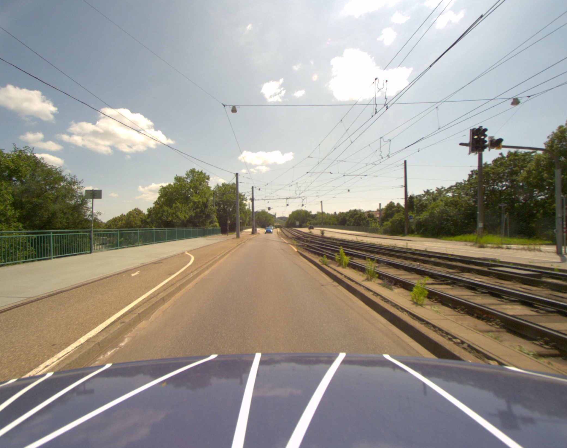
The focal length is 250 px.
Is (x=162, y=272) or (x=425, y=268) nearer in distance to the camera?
(x=162, y=272)

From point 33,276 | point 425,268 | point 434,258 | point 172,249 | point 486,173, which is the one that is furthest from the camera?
point 486,173

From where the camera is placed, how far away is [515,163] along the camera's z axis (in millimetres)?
31902

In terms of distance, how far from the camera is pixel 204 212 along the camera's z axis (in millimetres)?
34943

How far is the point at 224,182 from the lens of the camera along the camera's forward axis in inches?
2896

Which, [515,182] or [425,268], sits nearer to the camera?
[425,268]

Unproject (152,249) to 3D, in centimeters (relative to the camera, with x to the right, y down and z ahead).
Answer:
(-930, 179, 1659)

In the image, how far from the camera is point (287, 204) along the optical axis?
162ft

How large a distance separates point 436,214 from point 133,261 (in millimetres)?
37412

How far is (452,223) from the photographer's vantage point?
36.2 metres

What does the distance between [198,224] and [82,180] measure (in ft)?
76.2

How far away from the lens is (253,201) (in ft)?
180

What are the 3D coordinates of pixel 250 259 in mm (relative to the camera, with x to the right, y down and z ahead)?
(-1781, 1804, 12569)

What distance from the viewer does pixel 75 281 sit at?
7025 mm

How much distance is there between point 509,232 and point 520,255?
55.1ft

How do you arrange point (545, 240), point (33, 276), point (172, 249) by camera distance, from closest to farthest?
point (33, 276) < point (172, 249) < point (545, 240)

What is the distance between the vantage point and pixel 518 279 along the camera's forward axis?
7609 mm

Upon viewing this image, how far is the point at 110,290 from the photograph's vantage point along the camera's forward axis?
20.0ft

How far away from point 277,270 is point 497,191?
131ft

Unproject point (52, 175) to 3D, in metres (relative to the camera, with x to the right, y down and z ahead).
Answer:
(-32.71, -6.91, 32.04)

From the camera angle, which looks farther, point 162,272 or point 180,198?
point 180,198

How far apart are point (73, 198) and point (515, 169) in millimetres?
58360

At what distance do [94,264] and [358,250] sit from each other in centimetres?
1440
